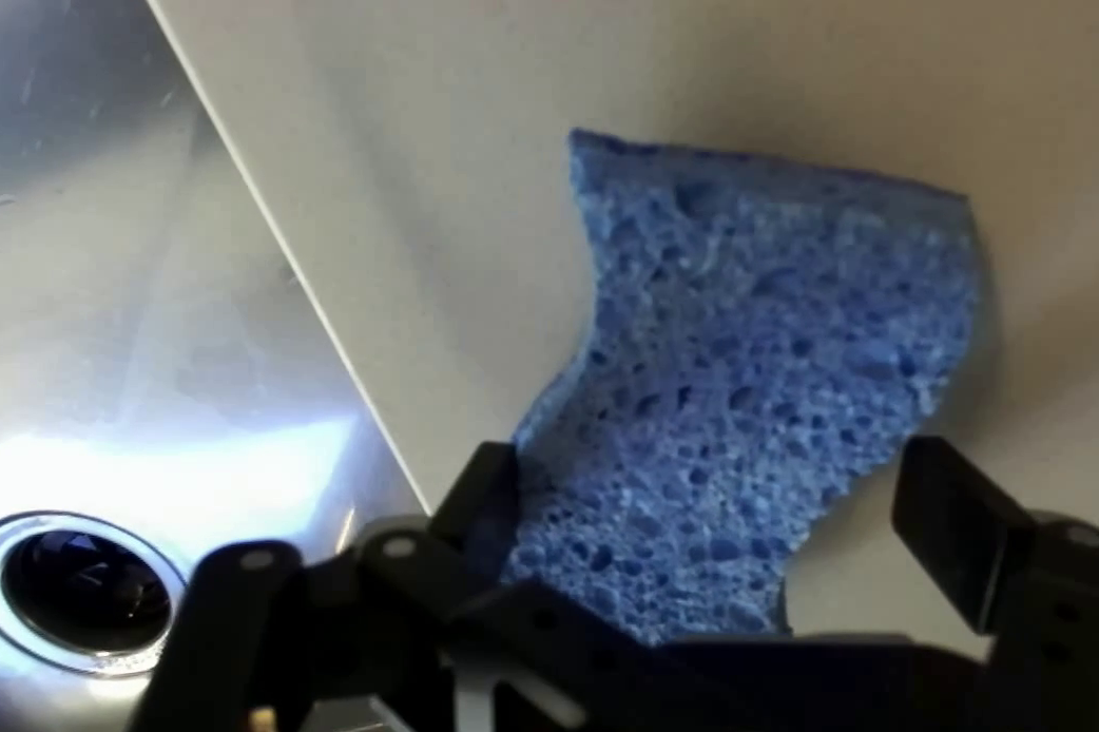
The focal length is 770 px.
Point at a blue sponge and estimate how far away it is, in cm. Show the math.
Pixel: (750, 383)
Edges: (562, 372), (906, 436)
Span in pixels = √((906 − 562)² + (436 − 372)²) = 350 px
Real span ≈ 6.2 cm
Depth = focal length × real span ÷ span in pixels = 770 × 6.2 ÷ 350 = 13.6 cm
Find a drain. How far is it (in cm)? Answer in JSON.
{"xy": [75, 589], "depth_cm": 43.7}
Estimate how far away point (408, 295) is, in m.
0.15
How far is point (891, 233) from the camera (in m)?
0.12
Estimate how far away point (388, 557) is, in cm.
10.9
